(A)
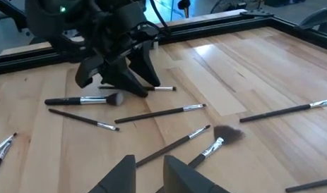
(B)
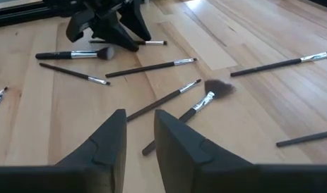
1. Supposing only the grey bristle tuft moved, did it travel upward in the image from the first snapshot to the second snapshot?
yes
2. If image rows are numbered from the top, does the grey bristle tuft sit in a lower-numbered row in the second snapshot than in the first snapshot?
yes
